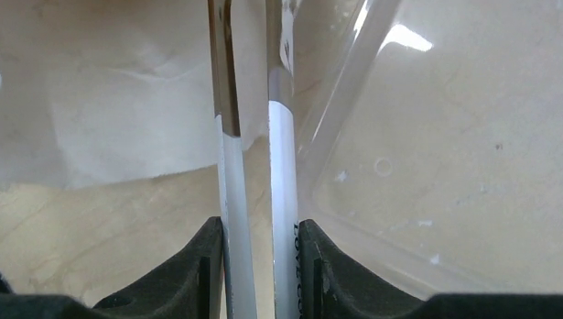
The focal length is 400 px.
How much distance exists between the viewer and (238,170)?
14.6cm

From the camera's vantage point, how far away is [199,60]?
0.849 ft

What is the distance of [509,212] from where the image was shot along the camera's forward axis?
8.70 inches

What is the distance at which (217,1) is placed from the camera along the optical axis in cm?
14.8

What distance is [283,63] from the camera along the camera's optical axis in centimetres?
14.7

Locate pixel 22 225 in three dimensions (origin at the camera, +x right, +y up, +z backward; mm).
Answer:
(-187, -47, -274)

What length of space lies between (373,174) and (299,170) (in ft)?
0.143

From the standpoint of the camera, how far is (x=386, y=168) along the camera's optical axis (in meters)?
0.234

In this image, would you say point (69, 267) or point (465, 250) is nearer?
point (465, 250)

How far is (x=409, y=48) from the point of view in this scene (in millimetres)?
237

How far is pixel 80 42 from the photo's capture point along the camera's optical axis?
0.275 m

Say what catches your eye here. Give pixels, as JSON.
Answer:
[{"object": "clear plastic tray", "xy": [514, 142]}]

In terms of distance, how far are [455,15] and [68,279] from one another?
0.301m

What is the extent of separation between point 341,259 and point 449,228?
14.8cm

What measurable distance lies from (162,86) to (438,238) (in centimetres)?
19.6

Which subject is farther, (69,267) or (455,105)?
(69,267)

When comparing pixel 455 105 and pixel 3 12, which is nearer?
pixel 455 105

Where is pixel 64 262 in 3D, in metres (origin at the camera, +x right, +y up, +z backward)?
(-0.152, -0.072, -0.266)
